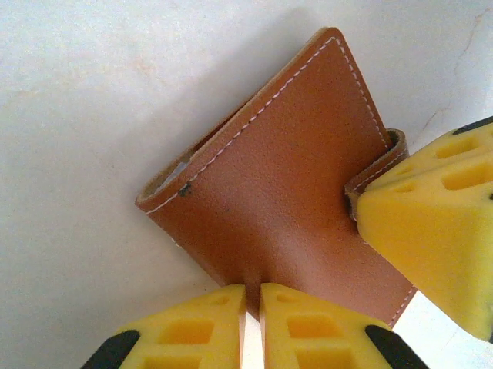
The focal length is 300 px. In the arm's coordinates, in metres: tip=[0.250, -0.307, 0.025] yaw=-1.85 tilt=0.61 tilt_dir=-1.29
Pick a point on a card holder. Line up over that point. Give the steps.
Card holder: at (285, 193)
Going straight down, the gripper lands at: (241, 287)
Offset right in the image ≈ 0.007 m
Offset up in the image ≈ 0.032 m
Image right, in the arm's axes = (cos(yaw), sin(yaw)) = (cos(-1.85), sin(-1.85)) = (-0.276, -0.961)
Image up, in the arm's axes = (-sin(yaw), cos(yaw)) = (0.961, -0.276)
Move = offset right × image right + offset up × image up = 0.007 × (-0.276, -0.961) + 0.032 × (0.961, -0.276) = (0.029, -0.016) m
Goal = tip + move = (0.250, -0.307) + (0.029, -0.016) = (0.279, -0.323) m
Length of the move = √(0.029² + (-0.016)²) = 0.033 m
Lined up already (within 0.02 m)? 0.033 ≥ 0.02, so no
